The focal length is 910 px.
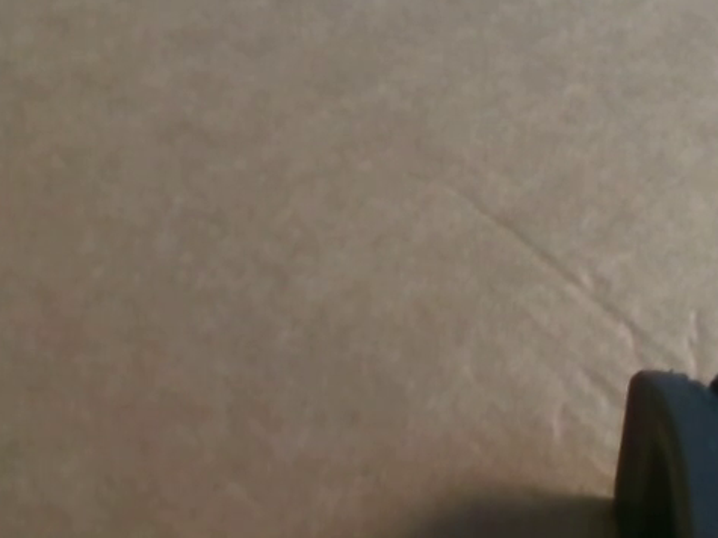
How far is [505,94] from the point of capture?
6.17 inches

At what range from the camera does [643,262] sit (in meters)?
0.139

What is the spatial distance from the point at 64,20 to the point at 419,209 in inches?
2.70

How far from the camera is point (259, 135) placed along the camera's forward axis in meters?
0.144

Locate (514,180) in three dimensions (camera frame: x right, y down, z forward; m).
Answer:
(0.025, -0.014, 0.146)

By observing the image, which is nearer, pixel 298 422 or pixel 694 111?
pixel 298 422

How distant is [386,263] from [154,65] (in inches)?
2.07

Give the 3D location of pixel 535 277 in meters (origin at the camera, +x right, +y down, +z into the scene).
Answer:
(0.026, 0.001, 0.135)

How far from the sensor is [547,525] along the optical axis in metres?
0.114

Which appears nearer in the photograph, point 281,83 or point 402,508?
point 402,508

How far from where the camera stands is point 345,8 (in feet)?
0.538

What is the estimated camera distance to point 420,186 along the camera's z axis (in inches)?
5.60

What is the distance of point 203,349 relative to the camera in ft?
0.399

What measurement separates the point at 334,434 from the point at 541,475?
2.7cm

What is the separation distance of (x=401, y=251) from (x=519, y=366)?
0.078 ft

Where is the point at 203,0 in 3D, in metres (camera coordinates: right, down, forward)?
(-0.027, -0.047, 0.160)

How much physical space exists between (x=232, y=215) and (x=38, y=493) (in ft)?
0.155

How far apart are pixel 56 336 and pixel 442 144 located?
0.219ft

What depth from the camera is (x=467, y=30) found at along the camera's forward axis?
0.165 metres

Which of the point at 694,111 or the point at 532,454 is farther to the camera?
the point at 694,111

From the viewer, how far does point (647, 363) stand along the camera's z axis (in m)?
0.129
